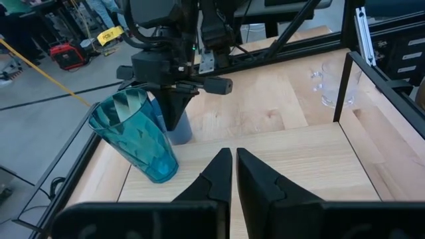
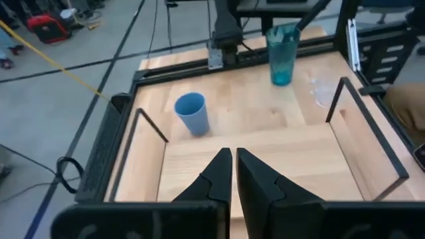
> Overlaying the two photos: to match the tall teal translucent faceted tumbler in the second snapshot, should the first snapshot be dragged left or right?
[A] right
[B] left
[A] right
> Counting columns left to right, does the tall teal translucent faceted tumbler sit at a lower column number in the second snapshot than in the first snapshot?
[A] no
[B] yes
[A] no
